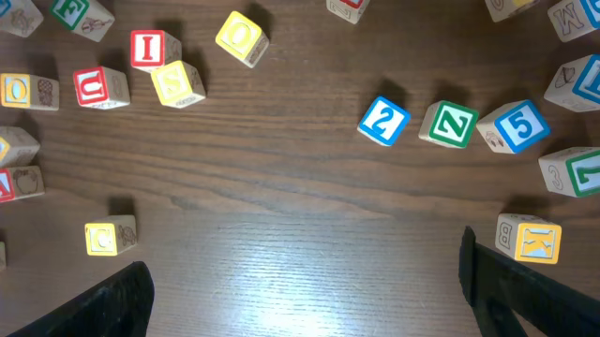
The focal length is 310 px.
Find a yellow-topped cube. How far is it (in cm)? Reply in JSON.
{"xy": [242, 38], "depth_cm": 24.4}
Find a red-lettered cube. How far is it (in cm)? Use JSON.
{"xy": [155, 46], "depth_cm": 25.3}
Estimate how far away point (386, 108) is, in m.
0.23
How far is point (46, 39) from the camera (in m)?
0.30
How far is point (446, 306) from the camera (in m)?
0.27
